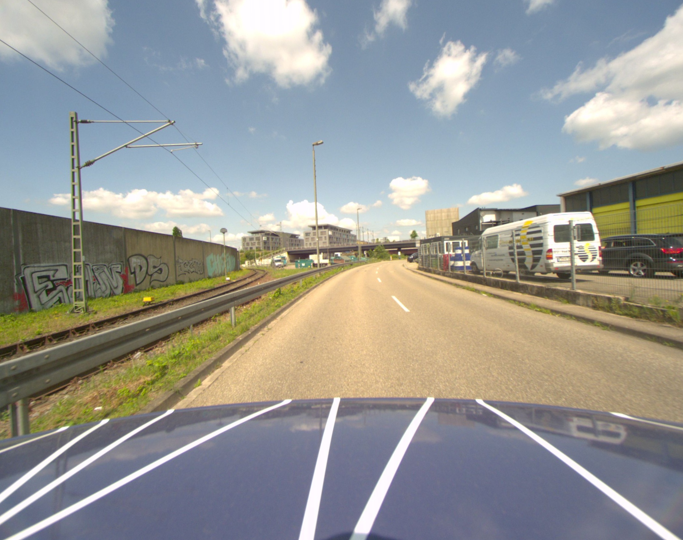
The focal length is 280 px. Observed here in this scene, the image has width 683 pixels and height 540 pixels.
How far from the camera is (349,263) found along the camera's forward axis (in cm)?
3775

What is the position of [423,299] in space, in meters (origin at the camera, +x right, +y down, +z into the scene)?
(3.09, 1.08, 10.60)

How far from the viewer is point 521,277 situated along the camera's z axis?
9785mm

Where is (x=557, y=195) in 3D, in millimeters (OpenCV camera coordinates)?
(20113, -6992, 25848)

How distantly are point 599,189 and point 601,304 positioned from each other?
23.7 meters

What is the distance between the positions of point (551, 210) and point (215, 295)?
4416cm

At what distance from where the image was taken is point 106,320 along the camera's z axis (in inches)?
399

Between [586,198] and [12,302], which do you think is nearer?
[12,302]

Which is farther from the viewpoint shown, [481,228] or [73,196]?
[481,228]

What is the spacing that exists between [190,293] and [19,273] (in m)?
7.51

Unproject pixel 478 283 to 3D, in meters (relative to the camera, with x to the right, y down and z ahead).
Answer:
(6.40, 0.59, 13.10)

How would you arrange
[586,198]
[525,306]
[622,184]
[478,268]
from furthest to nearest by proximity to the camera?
[586,198]
[622,184]
[478,268]
[525,306]

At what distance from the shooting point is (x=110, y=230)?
49.6 ft

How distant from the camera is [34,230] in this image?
1097 centimetres

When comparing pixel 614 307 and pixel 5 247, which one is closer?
pixel 614 307

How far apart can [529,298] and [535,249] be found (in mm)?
1641

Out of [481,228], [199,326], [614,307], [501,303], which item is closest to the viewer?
[199,326]

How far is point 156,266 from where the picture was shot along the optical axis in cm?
1956

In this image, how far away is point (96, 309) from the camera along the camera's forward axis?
11.8m

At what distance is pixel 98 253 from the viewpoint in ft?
46.8

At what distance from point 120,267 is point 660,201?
35355 millimetres

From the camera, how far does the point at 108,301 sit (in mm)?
13795

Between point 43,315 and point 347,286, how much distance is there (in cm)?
1287
